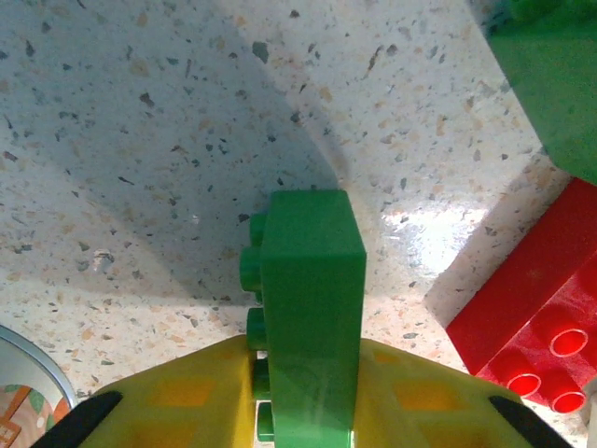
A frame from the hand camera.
Question: Work out how far the green lego @ (308, 290) is from the spot at pixel (476, 229).
Answer: approx. 57 mm

Question: Work out how far the red lego @ (536, 327) is from the spot at pixel (324, 195).
Answer: approx. 62 mm

Question: Work out how far the spot at pixel (62, 97) is from the spot at pixel (330, 204).
Answer: approx. 65 mm

Question: Work out how far the spot at pixel (168, 377) is from the spot at pixel (467, 312).
Answer: approx. 86 mm

Question: Measured from the camera, is the green lego @ (308, 290) farther than the red lego @ (536, 327)? Answer yes or no.
Answer: no

Question: How far from the camera would you say the spot at pixel (147, 195) is?
Answer: approx. 92 mm

Question: I'd like the distance from the camera to the spot at pixel (467, 312).
Answer: approx. 109 mm

